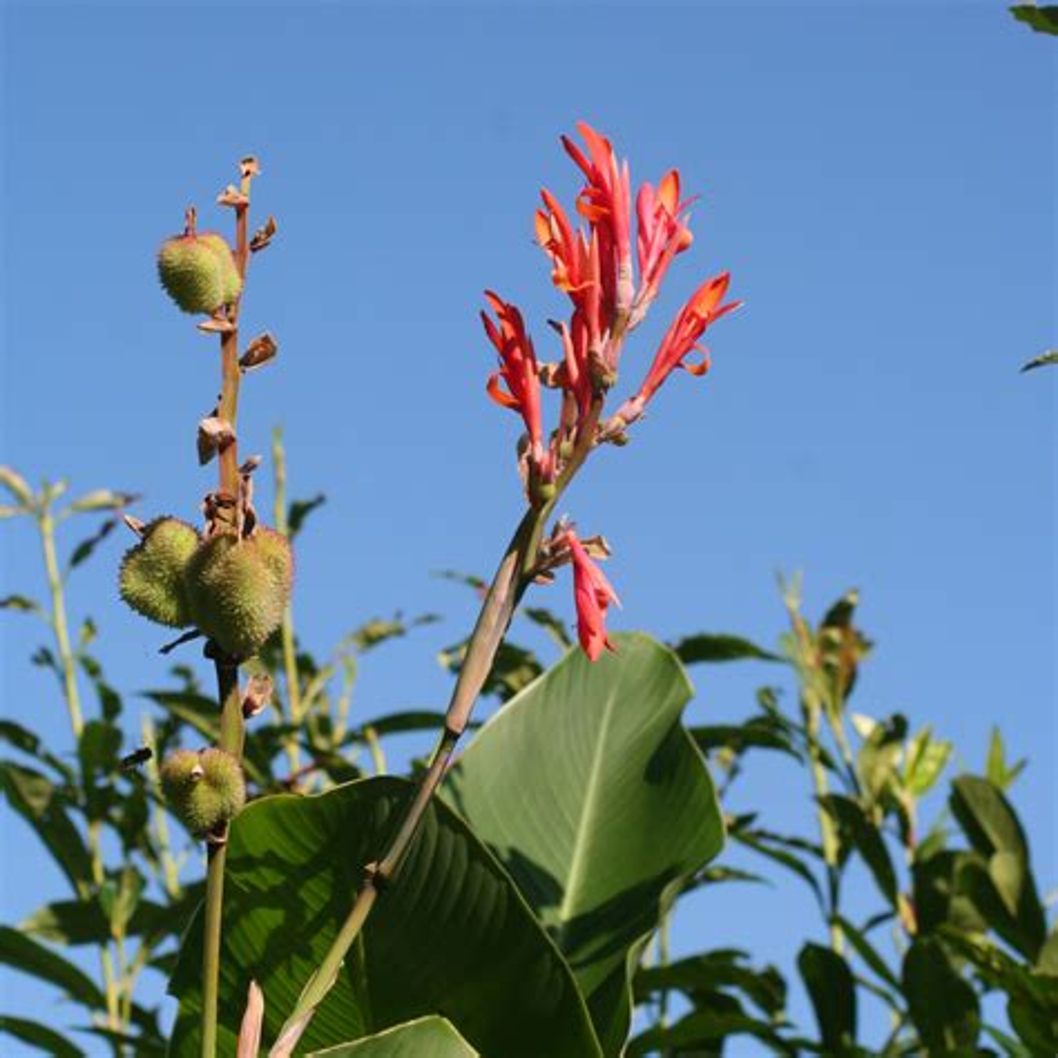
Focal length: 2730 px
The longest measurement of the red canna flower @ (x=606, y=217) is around 4.7 cm.
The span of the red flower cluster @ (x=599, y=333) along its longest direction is 12.1 cm.
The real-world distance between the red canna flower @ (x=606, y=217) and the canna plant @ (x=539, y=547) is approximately 8.8 cm.
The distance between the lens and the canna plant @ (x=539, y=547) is 62.6 cm.
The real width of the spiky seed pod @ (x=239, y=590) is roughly 2.3 cm.
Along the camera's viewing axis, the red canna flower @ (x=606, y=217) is 66.1 cm out.
